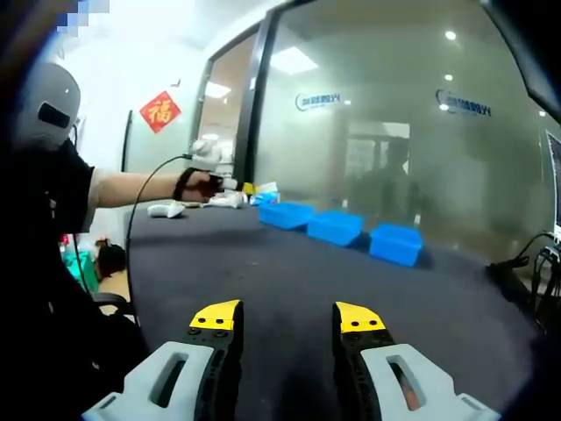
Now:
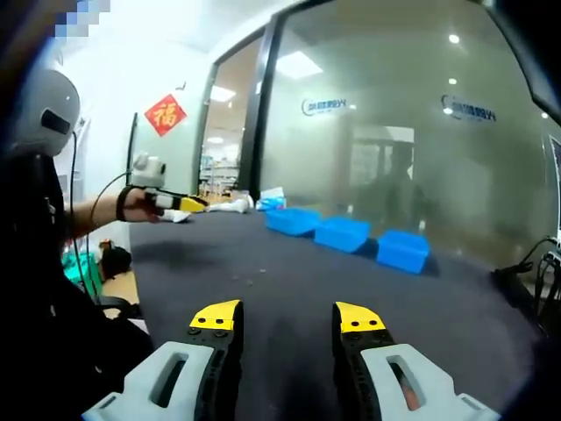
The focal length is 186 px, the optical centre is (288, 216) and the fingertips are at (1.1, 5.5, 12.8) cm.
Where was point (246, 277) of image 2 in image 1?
[238, 270]
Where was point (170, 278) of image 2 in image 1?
[166, 274]
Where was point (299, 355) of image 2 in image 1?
[298, 354]
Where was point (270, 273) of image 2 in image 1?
[263, 267]
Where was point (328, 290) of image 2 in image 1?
[322, 285]
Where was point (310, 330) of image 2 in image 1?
[306, 325]
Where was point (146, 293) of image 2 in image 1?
[143, 290]
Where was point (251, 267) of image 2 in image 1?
[244, 261]
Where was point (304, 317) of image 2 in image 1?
[300, 311]
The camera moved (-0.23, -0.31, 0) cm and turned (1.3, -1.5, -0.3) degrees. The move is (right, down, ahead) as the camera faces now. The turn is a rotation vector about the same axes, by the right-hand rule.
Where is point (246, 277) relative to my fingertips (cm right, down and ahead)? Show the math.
In image 1: (238, 270)
Lens distortion: small
Without the rotation = (238, 270) rotated by (-1.3, 1.5, 0.3) degrees = (243, 274)
Disparity in x = 243 − 246 = -3 px, too small to triangulate
Depth by eye ≈ 27.9 cm
Right of the camera ≈ -6.8 cm
Down from the camera ≈ 9.7 cm
From the fingertips = (right, down, depth) − fingertips = (-6.8, 9.7, 27.9) − (1.1, 5.5, 12.8) = (-7.9, 4.2, 15.1) cm
Between the fingers? no
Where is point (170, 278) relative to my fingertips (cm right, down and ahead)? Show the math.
In image 1: (166, 274)
Lens distortion: too large to triangulate
Depth by eye ≈ 23.3 cm
Right of the camera ≈ -18.2 cm
Down from the camera ≈ 9.5 cm
From the fingertips = (right, down, depth) − fingertips = (-18.2, 9.5, 23.3) − (1.1, 5.5, 12.8) = (-19.3, 4.0, 10.5) cm
Between the fingers? no
